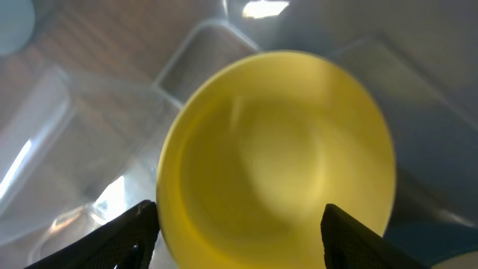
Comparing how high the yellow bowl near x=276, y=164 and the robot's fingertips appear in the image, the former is higher.
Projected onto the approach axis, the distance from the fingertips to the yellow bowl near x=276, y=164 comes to 5.5 cm.
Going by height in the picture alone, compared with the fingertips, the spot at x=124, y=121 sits higher.
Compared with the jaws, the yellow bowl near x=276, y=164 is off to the right.
